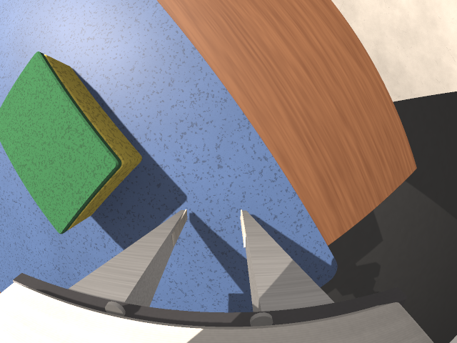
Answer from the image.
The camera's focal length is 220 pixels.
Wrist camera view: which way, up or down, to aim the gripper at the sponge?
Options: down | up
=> up
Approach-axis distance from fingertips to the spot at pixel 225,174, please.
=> 0.007 metres
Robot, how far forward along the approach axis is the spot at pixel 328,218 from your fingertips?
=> 0.012 metres
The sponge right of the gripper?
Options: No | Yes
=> No
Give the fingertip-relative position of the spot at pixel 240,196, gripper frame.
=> right by 0.018 metres / up by 0.010 metres / forward by 0.007 metres
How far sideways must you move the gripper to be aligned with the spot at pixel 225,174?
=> right by 0.007 metres
